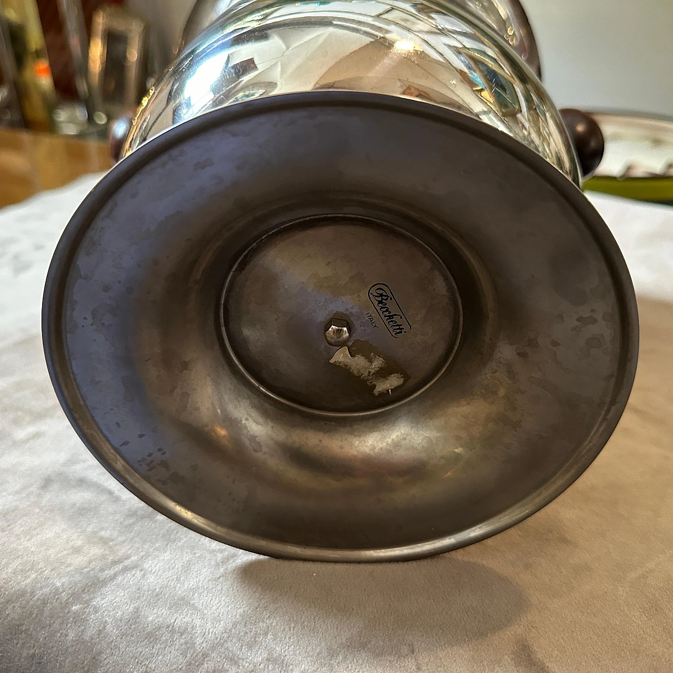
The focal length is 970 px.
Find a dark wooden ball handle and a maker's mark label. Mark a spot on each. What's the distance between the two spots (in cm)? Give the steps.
Dark wooden ball handle: at (584, 139), depth ~ 31.9 cm
Maker's mark label: at (389, 309), depth ~ 24.2 cm
Gap across the image ~ 9.0 cm
Depth gap = 31.9 - 24.2 = 7.7 cm
Total distance = sqrt(gap across the image**2 + depth gap**2) = sqrt(9.0**2 + 7.7**2) = 11.8 cm
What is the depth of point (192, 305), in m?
0.244
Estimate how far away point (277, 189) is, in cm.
21.9
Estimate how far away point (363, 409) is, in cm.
25.6
